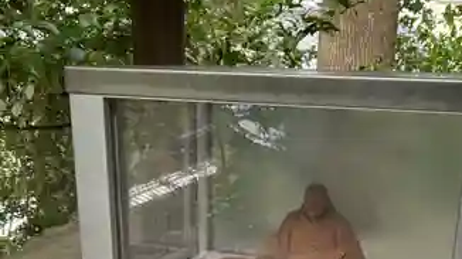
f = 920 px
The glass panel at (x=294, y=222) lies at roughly 1109 mm from the camera.
